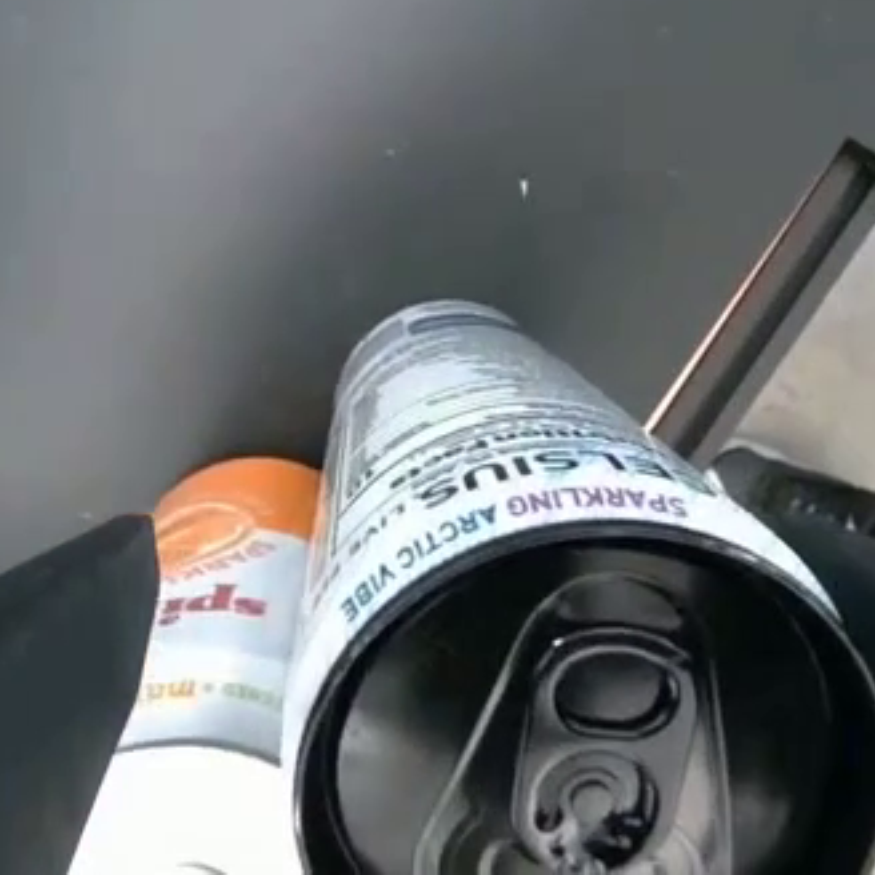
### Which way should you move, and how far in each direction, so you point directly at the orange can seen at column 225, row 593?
left by 3.5 centimeters, down by 2.4 centimeters

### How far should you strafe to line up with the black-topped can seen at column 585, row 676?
right by 0.8 centimeters

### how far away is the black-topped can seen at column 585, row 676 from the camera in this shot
7.5 centimeters

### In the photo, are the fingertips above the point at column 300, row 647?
yes

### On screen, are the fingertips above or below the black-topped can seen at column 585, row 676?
above

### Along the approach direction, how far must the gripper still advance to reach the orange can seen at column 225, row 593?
2.9 centimeters

